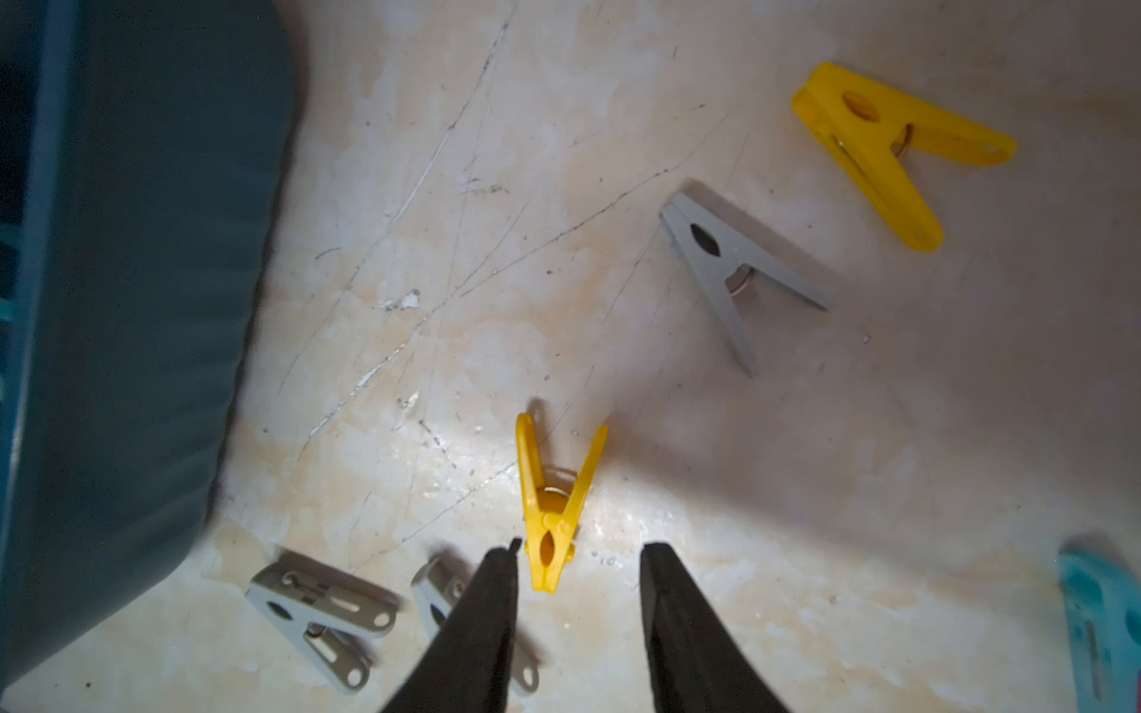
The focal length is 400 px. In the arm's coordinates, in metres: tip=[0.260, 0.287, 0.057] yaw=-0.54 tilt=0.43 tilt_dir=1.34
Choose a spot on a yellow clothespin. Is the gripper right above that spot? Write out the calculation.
Yellow clothespin: pixel (552, 493)
Spot straight below the gripper: (605, 500)
Offset right in the image ≈ -0.019 m
Offset up in the image ≈ 0.004 m
Image right, in the arm's axes = (cos(yaw), sin(yaw)) = (cos(-0.54), sin(-0.54)) = (0.858, -0.514)
Image up, in the arm's axes = (-sin(yaw), cos(yaw)) = (0.514, 0.858)
Move = offset right * image right + offset up * image up = -0.019 * (0.858, -0.514) + 0.004 * (0.514, 0.858) = (-0.014, 0.013) m
New position = tip + move = (0.260, 0.287) + (-0.014, 0.013) = (0.246, 0.300) m
Distance to move = sqrt((-0.014)^2 + 0.013^2) = 0.019 m
Lined up (within 0.02 m)? 0.019 < 0.02, so yes
